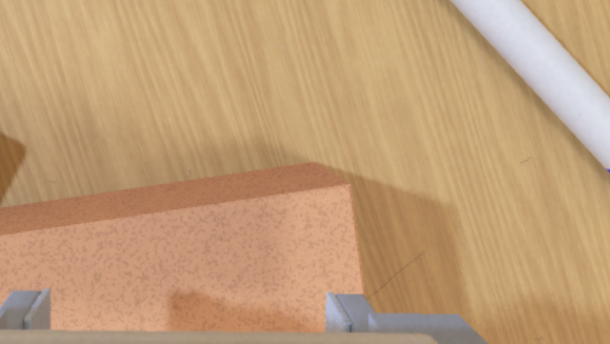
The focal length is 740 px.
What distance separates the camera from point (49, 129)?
10.36 inches

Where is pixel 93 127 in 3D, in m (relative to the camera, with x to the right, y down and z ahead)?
(-0.078, -0.016, 0.266)

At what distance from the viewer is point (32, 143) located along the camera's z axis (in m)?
0.263

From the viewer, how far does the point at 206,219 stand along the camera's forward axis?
0.211 m

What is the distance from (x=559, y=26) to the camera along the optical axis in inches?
11.30

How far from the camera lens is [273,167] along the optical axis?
27.7cm

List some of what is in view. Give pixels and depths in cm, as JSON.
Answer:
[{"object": "box", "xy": [172, 254], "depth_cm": 21.1}, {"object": "marker", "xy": [533, 52], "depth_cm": 26.9}]

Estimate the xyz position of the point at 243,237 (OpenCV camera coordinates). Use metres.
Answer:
(-0.018, 0.019, 0.213)

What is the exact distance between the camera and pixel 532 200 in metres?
0.293

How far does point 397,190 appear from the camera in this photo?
0.285m

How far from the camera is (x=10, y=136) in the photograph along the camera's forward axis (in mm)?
261
